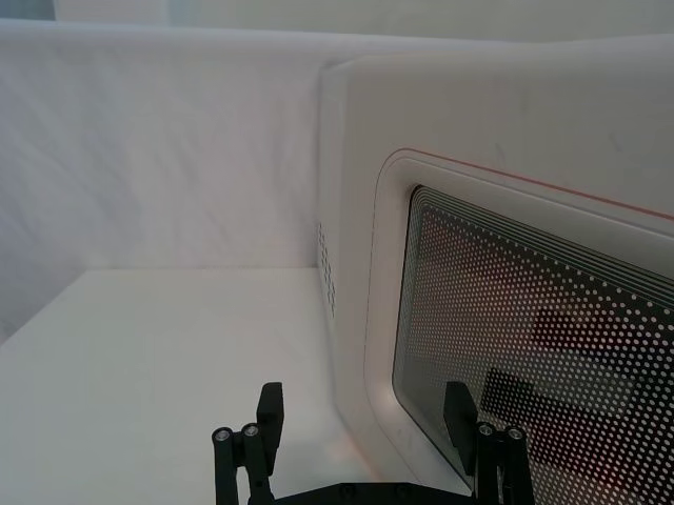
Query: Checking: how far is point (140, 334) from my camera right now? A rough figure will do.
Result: ~427 mm
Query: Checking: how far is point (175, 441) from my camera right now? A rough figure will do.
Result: ~311 mm
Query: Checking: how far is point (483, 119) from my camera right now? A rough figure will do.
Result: ~149 mm
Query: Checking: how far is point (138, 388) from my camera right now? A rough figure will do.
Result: ~357 mm
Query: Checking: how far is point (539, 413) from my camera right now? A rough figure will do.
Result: ~153 mm
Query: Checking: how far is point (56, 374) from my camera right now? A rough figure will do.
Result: ~365 mm
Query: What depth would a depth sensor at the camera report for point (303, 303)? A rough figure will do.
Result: ~498 mm
